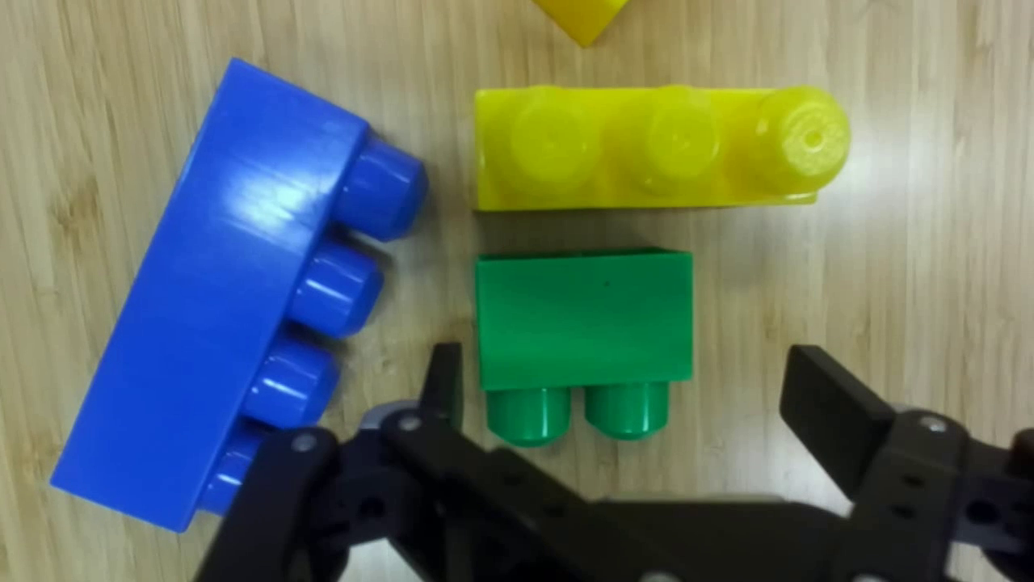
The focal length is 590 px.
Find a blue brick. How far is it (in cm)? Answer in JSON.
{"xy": [210, 378], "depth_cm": 16.2}
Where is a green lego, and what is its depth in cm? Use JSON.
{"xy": [583, 314], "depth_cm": 16.3}
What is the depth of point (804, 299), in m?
0.204
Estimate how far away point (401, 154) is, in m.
0.166
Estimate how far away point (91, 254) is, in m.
0.184
